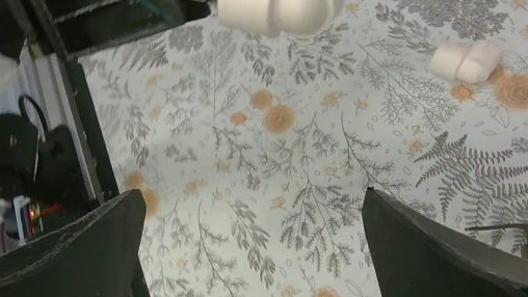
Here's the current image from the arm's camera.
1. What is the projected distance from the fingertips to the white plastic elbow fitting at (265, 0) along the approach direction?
104 mm
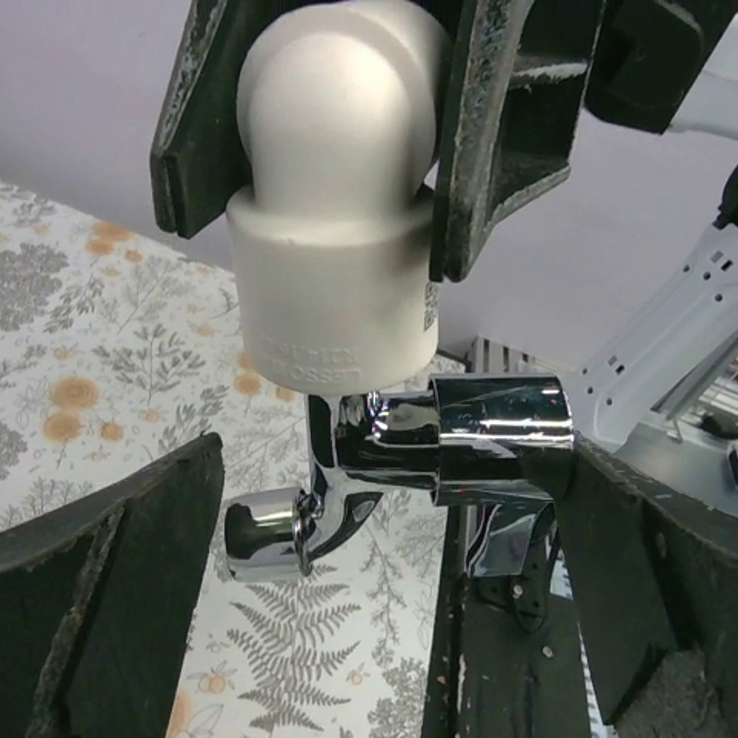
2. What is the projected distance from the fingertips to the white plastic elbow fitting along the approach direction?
5 mm
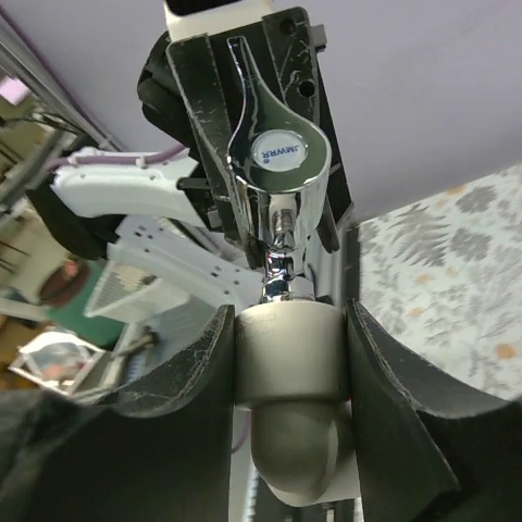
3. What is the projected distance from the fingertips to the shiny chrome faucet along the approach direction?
35 mm
